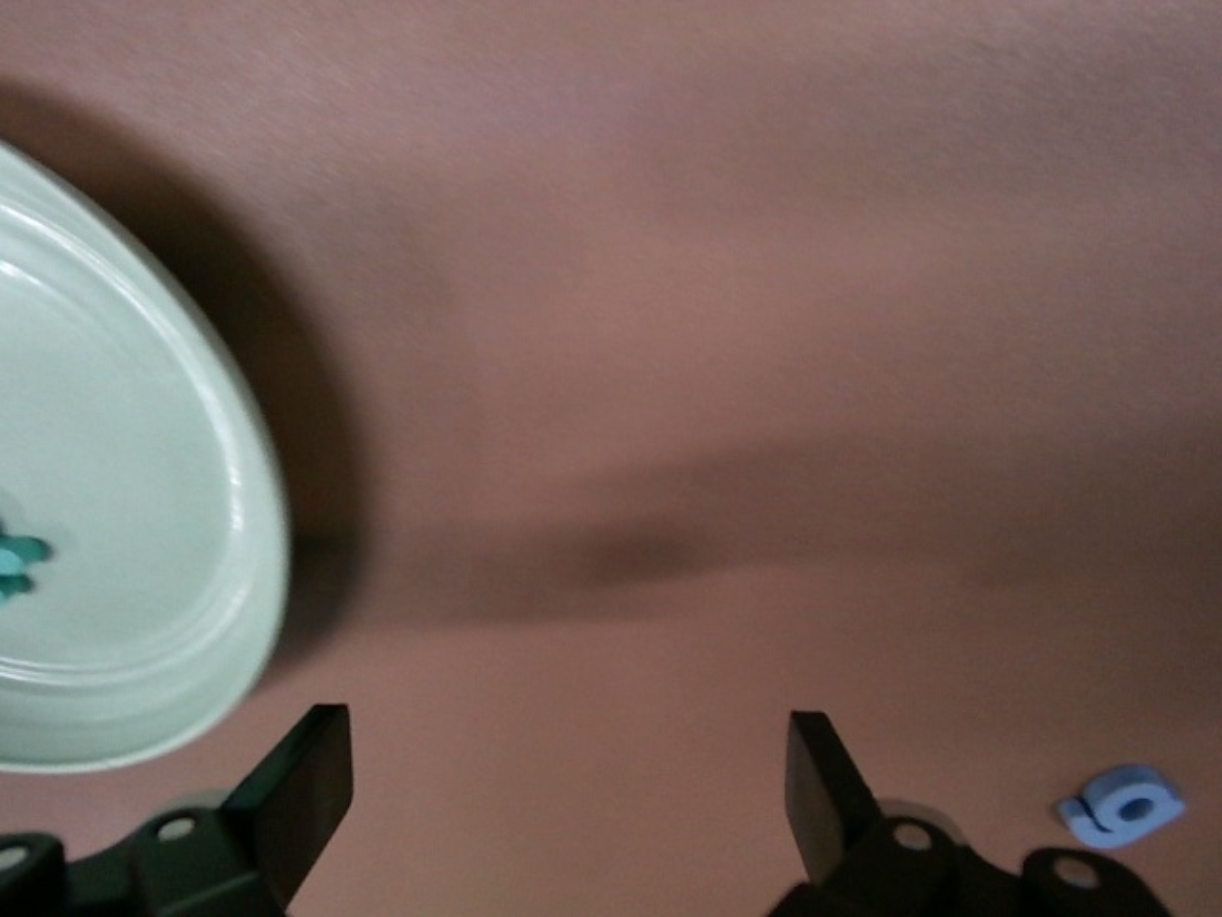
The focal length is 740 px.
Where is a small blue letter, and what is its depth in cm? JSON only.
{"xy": [1123, 807], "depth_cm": 24.9}
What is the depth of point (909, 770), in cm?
24.9
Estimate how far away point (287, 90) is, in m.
0.17
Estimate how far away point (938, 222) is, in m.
0.18
